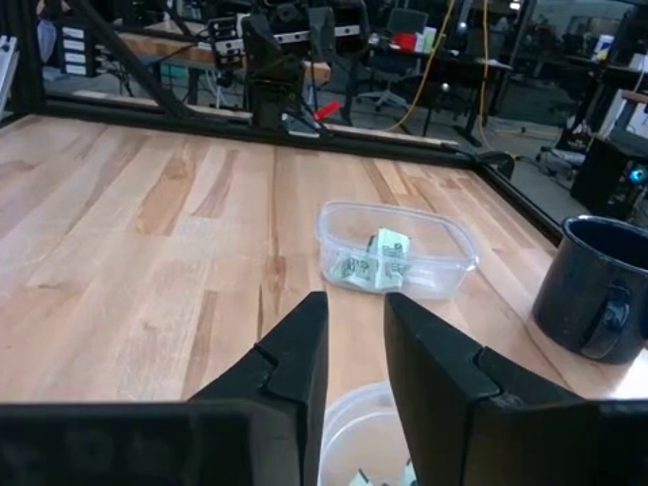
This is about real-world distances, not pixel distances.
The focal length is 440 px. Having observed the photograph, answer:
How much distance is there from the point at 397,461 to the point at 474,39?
4.526 meters

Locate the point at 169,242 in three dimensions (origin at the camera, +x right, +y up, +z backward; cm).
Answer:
(-14.4, 0.1, -40.8)

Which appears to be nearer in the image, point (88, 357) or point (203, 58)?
point (88, 357)

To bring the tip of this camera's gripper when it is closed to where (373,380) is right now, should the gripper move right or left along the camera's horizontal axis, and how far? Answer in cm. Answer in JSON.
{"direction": "right", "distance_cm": 2.3}

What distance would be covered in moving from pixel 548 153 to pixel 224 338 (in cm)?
423.3

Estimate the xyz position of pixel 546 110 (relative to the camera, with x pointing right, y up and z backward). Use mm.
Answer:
(2159, 1292, -4263)

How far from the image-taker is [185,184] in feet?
1.734

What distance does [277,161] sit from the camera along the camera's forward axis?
657 millimetres

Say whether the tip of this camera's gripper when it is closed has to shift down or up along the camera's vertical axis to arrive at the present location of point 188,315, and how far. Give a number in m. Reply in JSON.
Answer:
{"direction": "down", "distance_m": 0.035}

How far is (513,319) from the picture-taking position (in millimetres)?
389

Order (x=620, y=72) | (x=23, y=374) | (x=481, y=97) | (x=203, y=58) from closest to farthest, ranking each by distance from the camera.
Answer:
(x=23, y=374), (x=203, y=58), (x=620, y=72), (x=481, y=97)

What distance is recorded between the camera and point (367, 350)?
1.062 ft

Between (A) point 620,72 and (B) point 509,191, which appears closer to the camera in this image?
(B) point 509,191

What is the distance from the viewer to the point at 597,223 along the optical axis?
386 mm

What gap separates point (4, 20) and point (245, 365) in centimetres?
76.1

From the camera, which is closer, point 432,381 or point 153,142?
point 432,381

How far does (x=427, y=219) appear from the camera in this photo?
1.656 ft

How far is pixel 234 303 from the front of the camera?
347 mm

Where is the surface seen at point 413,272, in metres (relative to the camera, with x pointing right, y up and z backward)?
(0.077, -0.025, -0.380)

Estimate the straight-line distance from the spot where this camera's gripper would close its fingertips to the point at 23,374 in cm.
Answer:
24.4

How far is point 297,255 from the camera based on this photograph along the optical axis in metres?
0.426

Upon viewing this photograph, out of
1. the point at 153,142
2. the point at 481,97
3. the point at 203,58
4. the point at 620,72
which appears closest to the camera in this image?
the point at 153,142

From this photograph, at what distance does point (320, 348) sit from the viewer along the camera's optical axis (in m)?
0.078

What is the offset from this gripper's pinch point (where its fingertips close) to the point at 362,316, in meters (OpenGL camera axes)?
(0.021, -0.041, -0.248)

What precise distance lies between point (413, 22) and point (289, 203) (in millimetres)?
3672

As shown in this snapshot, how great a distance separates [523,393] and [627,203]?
372.7 centimetres

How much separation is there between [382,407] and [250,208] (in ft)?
1.070
